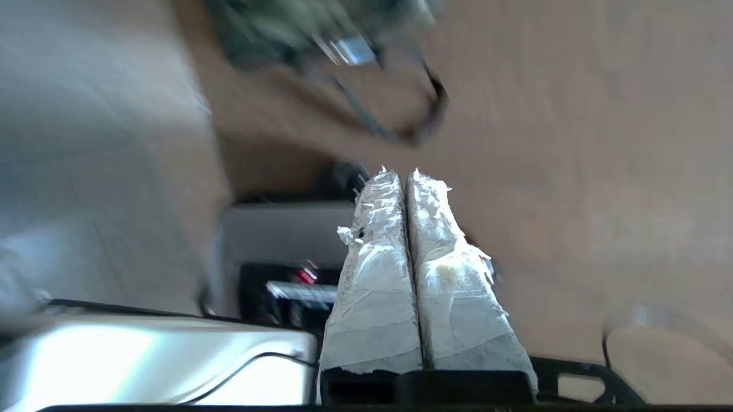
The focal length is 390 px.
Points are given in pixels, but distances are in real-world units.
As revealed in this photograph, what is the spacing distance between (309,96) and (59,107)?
81.6 cm

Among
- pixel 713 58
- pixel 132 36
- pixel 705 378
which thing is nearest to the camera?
pixel 713 58

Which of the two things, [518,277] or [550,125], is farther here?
[518,277]

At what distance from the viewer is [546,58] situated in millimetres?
599

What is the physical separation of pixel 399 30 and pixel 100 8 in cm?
79.9

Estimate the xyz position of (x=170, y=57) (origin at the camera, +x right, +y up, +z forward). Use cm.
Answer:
(-44.5, 33.7, 88.7)

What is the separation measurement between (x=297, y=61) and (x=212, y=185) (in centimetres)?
49.0

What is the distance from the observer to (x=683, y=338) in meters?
0.665

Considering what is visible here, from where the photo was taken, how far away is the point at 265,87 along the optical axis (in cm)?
81.7

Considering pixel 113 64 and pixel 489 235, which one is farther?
pixel 113 64

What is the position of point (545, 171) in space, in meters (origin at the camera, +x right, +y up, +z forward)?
(0.300, 0.058, 0.657)

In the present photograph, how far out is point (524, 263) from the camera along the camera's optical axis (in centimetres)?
72.8

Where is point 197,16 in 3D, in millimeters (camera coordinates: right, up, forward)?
(-355, 398, 825)

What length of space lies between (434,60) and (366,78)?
0.425 ft

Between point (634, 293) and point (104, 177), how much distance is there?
1.325 metres

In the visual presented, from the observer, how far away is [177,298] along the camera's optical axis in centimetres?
118.6

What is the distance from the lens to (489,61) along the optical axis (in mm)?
632

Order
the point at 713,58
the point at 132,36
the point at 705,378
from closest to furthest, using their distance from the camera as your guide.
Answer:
the point at 713,58 → the point at 705,378 → the point at 132,36

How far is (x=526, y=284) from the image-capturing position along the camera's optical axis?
2.431ft

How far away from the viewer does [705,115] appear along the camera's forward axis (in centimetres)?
54.6

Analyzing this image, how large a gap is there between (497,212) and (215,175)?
0.654 meters

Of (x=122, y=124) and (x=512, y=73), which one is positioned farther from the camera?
(x=122, y=124)

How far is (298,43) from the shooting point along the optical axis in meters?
0.559
